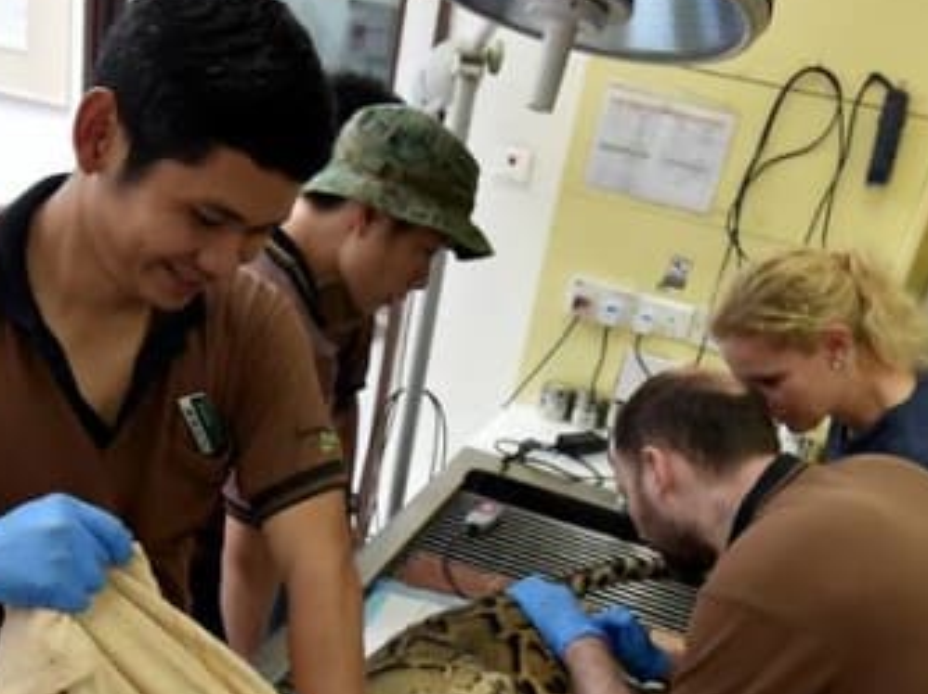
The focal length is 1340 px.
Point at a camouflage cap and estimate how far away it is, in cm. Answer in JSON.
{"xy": [408, 174], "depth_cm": 177.2}
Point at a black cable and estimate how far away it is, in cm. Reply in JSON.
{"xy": [770, 165], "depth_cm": 270.5}
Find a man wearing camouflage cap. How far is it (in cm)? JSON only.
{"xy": [352, 282], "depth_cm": 183.1}
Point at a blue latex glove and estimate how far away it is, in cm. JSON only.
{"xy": [34, 556], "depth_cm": 105.8}
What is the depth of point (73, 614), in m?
1.070
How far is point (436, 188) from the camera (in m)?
1.779
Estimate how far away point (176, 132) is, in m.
1.118
